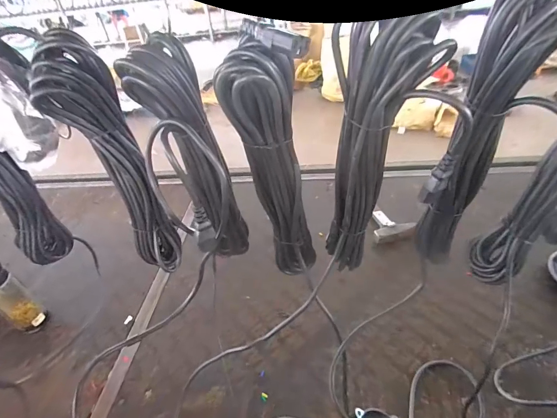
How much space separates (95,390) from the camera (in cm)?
70.0

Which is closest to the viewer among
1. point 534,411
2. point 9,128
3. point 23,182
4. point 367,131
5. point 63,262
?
point 367,131

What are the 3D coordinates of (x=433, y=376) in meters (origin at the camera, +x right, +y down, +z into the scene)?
(0.305, 0.330, 0.643)

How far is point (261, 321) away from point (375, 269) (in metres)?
0.326

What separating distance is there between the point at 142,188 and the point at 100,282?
58.5 cm

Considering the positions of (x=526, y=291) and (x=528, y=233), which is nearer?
(x=528, y=233)

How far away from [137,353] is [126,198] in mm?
468

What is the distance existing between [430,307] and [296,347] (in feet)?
1.045

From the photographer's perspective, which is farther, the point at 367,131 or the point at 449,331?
the point at 449,331

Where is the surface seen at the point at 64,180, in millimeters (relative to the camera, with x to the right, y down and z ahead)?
(-814, -109, 1244)

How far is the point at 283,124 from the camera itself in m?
0.341

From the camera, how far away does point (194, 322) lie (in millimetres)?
781

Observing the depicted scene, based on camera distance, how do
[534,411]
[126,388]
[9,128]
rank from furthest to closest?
[126,388] → [534,411] → [9,128]

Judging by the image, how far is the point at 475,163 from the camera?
37.6cm

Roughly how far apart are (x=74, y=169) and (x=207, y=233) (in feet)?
3.830

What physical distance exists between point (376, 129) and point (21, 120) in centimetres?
39.7

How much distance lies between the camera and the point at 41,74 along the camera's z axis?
33.5 cm

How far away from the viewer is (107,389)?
0.692m

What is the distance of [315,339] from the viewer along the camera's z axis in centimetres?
73.5

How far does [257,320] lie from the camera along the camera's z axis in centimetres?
81.1

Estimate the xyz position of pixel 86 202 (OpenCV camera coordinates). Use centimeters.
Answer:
(-73.5, -2.5, 124.9)

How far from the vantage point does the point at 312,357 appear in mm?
706

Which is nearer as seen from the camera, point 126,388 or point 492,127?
point 492,127
